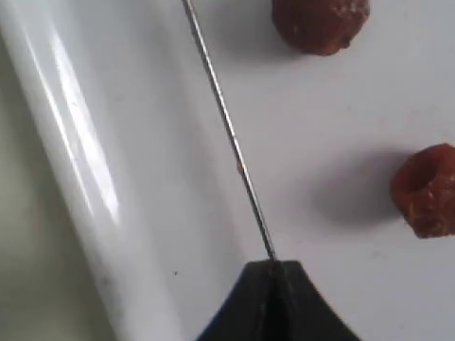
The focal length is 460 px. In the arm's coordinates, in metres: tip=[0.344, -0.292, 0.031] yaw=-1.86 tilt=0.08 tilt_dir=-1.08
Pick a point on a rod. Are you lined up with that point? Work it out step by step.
Rod: at (193, 18)
Spot straight below the gripper: (264, 228)
Offset right in the picture ~ -0.021 m
Offset up in the picture ~ 0.068 m
Picture right, in the arm's axes = (cos(yaw), sin(yaw)) = (cos(-1.86), sin(-1.86)) = (-0.285, -0.958)
Picture up, in the arm's axes = (-sin(yaw), cos(yaw)) = (0.958, -0.285)
Move = offset right * picture right + offset up * picture up = -0.021 * (-0.285, -0.958) + 0.068 * (0.958, -0.285) = (0.071, 0.001) m
New position = tip + move = (0.344, -0.292) + (0.071, 0.001) = (0.415, -0.291) m
Distance to move = sqrt(0.071**2 + 0.001**2) = 0.071 m
Lined up (within 0.02 m)? 0.071 >= 0.02, so no
